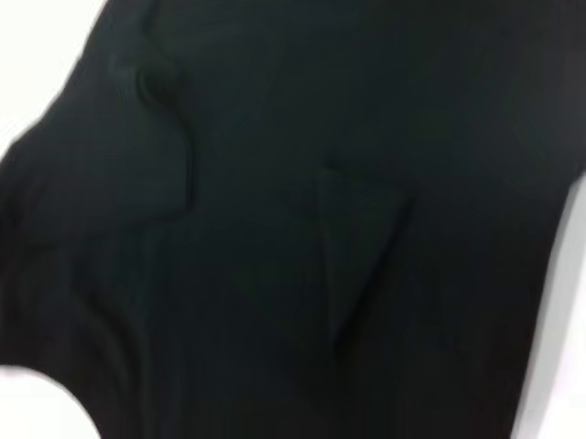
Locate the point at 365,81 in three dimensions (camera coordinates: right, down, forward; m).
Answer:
(0.039, -0.081, 0.323)

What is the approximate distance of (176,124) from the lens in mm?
394

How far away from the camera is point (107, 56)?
467 mm

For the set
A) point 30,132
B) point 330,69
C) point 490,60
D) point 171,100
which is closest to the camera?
point 490,60

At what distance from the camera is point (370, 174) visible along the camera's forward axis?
0.299 m

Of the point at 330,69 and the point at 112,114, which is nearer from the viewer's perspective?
the point at 330,69

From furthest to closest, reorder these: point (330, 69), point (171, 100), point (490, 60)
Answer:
point (171, 100) > point (330, 69) > point (490, 60)

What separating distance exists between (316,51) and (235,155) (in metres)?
0.083

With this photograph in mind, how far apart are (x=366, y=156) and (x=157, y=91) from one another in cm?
19.1

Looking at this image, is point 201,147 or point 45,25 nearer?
point 201,147

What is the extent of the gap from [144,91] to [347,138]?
186mm

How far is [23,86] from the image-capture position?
1.714 feet

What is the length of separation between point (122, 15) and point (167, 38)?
0.071 meters

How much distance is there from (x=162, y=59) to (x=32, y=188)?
149 mm

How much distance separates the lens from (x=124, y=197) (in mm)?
390

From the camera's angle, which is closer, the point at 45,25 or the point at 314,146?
the point at 314,146

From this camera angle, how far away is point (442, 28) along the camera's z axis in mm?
309

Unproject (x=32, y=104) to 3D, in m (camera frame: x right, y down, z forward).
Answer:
(-0.238, -0.104, 0.501)

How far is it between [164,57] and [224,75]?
0.070 metres

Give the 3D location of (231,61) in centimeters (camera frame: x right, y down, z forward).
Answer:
(-4.7, -11.2, 39.1)

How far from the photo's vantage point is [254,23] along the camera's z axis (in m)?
0.395

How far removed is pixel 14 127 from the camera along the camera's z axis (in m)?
0.501

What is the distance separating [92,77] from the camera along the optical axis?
469mm
